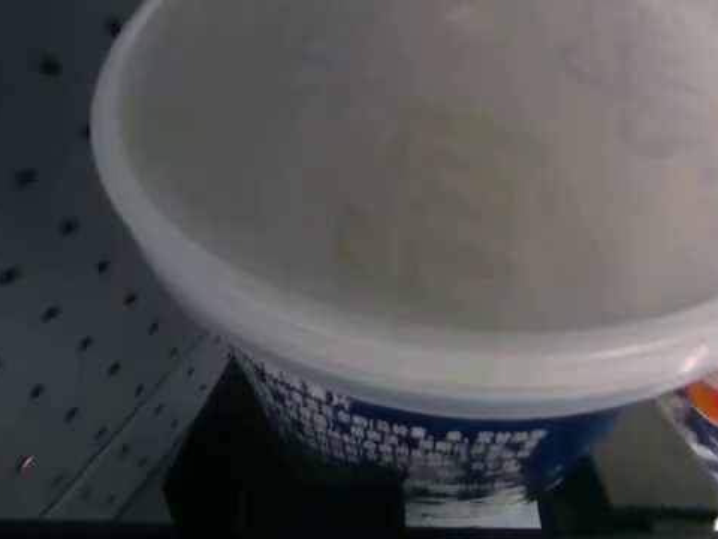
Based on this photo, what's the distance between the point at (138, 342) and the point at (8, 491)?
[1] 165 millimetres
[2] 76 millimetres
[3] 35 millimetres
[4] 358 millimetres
[2]
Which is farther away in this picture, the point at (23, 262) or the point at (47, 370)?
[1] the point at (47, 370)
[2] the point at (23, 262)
[1]
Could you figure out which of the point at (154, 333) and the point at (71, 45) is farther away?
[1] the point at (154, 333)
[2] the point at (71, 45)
[1]
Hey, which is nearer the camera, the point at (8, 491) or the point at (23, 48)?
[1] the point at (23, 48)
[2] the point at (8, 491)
[1]
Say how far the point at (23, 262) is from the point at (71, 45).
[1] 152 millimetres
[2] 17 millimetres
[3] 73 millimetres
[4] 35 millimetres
[3]
